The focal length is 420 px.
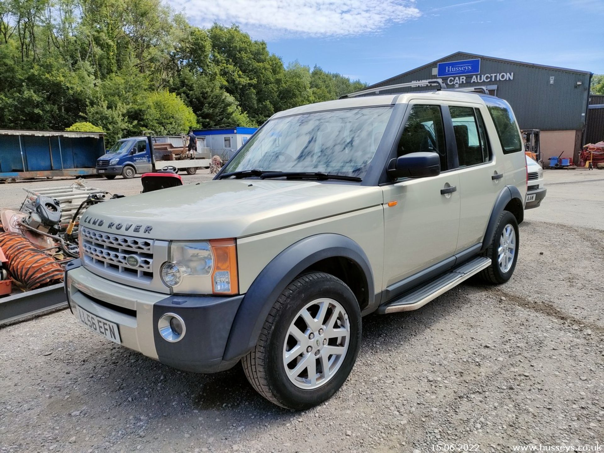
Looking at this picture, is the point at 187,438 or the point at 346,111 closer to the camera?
the point at 187,438

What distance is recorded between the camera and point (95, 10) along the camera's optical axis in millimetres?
43156

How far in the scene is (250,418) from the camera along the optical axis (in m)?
2.53

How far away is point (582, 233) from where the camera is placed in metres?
7.17

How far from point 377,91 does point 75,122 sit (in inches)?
1380

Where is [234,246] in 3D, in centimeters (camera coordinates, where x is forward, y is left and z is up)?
(216, 35, -10)

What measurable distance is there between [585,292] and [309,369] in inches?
139

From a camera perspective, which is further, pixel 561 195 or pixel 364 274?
pixel 561 195

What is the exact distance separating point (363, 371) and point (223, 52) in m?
65.9

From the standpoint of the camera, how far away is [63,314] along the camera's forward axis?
14.0 feet

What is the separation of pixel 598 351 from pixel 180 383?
3138 mm

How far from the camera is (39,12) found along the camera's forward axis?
1487 inches

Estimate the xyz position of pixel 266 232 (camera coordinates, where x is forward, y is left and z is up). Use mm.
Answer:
(2277, 190, -30)

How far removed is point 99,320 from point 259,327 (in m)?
0.98

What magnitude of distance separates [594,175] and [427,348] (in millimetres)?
21899

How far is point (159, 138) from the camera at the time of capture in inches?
1102

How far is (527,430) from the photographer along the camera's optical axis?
7.74ft

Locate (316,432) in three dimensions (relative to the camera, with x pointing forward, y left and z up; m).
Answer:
(2.40, -0.08, -1.18)

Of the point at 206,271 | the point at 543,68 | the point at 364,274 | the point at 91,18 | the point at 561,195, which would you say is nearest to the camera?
the point at 206,271

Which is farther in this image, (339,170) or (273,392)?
(339,170)

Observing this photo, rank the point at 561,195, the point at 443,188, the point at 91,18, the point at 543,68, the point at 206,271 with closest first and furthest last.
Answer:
the point at 206,271, the point at 443,188, the point at 561,195, the point at 543,68, the point at 91,18

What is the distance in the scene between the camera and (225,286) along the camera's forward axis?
85.6 inches

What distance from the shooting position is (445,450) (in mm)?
2242
